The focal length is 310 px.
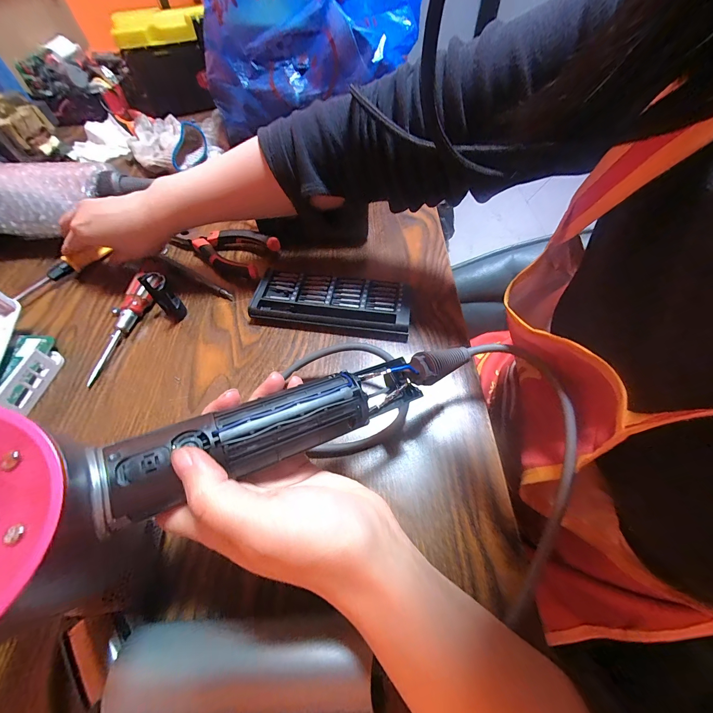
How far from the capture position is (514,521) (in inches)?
8.11

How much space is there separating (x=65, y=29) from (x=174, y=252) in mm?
838

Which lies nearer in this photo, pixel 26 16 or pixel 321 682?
pixel 321 682

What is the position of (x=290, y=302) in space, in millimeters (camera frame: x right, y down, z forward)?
(-65, -54, 303)

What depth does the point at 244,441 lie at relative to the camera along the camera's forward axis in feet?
0.464

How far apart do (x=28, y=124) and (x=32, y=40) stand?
1.780 feet

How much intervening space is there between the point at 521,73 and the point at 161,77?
2.270 ft

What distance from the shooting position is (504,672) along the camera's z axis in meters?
0.126

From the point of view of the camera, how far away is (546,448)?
23.2 centimetres

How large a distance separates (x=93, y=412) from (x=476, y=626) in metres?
0.303

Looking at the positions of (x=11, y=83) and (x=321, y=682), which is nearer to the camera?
(x=321, y=682)

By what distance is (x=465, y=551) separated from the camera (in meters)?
0.196

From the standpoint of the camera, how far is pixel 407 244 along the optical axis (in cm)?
36.9

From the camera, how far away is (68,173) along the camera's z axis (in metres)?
0.333

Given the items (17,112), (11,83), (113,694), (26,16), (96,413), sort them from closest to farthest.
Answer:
(113,694) < (96,413) < (17,112) < (11,83) < (26,16)

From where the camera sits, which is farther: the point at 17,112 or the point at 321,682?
the point at 17,112

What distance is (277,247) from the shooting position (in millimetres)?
359

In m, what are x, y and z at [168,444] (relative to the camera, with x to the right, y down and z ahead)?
(-0.081, 0.038, 0.133)

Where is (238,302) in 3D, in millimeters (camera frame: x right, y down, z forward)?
(-125, -57, 324)

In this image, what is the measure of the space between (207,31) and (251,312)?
1.300 ft

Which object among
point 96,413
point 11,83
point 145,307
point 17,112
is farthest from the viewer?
point 11,83

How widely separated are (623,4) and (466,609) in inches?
11.65

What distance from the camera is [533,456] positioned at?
238 mm
